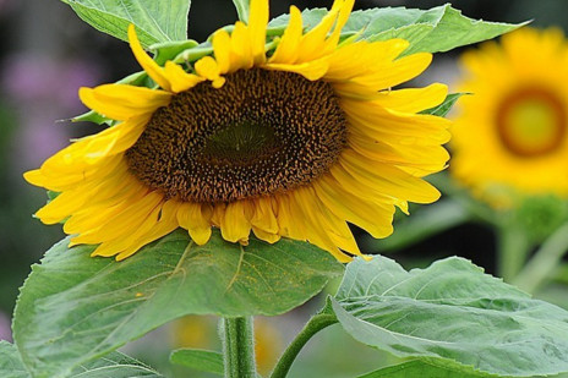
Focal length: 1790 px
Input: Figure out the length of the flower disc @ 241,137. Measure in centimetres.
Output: About 10.7cm
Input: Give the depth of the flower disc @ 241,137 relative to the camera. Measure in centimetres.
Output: About 89.3cm
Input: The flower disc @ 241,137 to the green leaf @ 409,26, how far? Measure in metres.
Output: About 0.111m
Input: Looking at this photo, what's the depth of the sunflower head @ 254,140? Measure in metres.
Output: About 0.903m
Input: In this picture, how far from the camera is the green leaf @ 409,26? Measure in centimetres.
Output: About 83.8cm
